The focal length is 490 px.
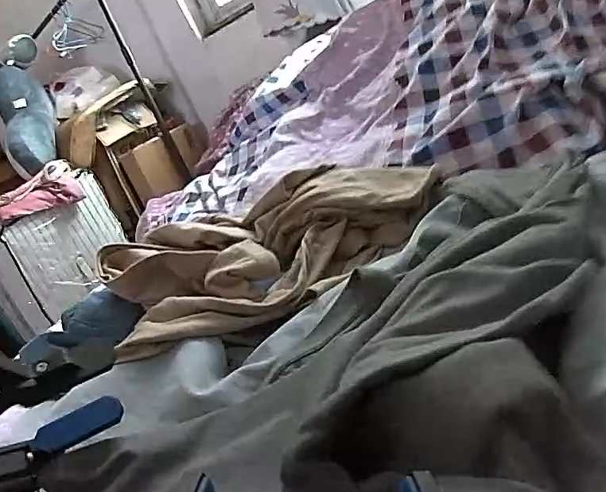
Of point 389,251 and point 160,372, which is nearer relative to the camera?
point 160,372

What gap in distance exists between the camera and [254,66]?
4.800 feet

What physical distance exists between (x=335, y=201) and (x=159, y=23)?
1.378 meters

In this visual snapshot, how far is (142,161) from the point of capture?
148.5 cm

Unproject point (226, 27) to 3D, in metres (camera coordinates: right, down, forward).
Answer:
(-0.240, -0.716, 1.454)

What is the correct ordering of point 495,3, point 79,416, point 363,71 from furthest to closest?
point 363,71
point 495,3
point 79,416

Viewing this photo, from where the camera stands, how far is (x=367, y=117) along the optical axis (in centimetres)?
72.5

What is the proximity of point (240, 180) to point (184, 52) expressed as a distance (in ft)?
3.391

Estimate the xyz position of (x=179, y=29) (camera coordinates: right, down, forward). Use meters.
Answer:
(-0.413, -0.764, 1.536)

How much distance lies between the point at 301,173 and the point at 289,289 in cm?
17.6

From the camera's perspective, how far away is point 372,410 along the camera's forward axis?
156 millimetres

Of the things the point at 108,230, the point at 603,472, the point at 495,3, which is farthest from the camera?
the point at 108,230

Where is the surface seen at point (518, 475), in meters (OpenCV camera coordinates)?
(0.069, 0.069, 0.131)

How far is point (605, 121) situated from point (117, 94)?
1.429m

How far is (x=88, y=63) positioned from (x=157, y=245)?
58.82 inches

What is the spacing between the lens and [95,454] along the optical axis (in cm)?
24.6

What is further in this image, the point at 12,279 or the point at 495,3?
the point at 12,279

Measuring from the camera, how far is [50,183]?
1.302m

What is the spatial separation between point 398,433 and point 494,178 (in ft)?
1.101

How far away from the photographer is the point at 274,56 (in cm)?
140.3

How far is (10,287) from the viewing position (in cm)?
124.0

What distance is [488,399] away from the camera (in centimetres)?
14.1

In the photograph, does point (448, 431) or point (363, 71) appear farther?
point (363, 71)
